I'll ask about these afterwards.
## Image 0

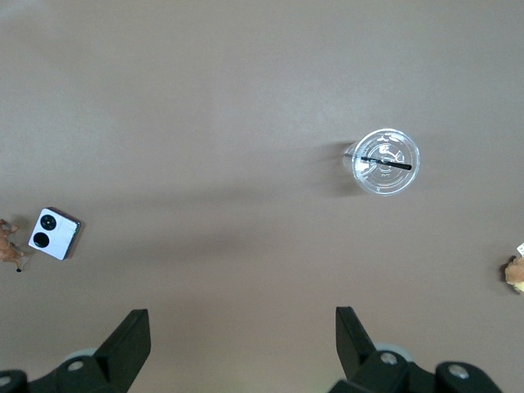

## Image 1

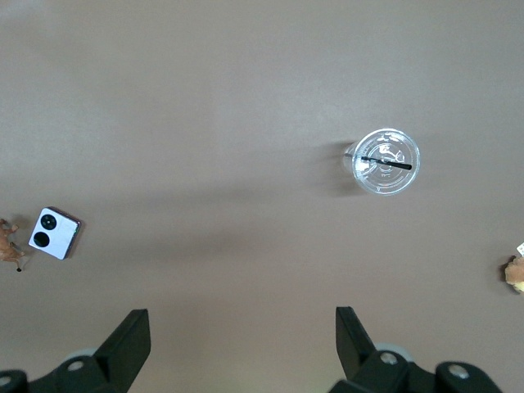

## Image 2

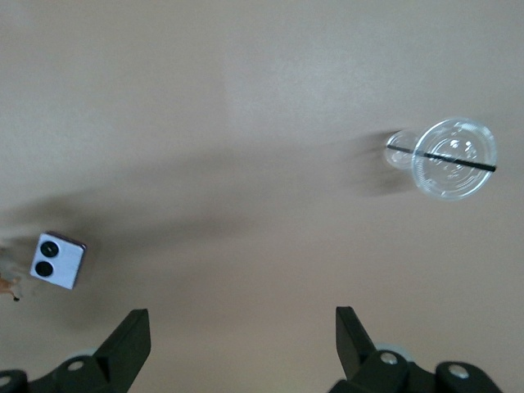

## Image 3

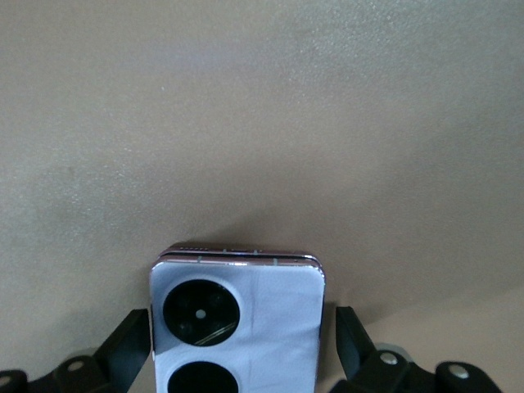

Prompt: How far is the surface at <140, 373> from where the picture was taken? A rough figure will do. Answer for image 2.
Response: 0.61 metres.

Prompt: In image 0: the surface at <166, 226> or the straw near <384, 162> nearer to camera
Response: The straw near <384, 162>.

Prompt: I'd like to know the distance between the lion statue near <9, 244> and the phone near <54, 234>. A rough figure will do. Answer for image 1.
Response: 0.09 metres.

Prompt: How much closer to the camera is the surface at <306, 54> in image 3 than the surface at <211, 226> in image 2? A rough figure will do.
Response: 0.41 metres.

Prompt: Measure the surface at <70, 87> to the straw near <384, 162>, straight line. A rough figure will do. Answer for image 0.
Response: 0.57 metres.

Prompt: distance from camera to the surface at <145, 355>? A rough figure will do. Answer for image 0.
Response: 0.15 metres.

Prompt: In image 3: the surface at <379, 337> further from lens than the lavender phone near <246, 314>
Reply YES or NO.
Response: YES.

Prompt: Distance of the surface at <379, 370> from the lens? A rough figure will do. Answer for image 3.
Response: 0.10 metres.

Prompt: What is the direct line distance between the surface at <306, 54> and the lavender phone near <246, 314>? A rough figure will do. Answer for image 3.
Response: 0.11 metres.

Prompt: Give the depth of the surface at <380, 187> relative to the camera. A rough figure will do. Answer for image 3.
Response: 0.14 metres.

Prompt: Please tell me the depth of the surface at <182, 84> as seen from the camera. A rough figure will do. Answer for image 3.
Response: 0.13 metres.

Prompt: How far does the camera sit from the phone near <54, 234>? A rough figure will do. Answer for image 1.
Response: 0.61 metres.

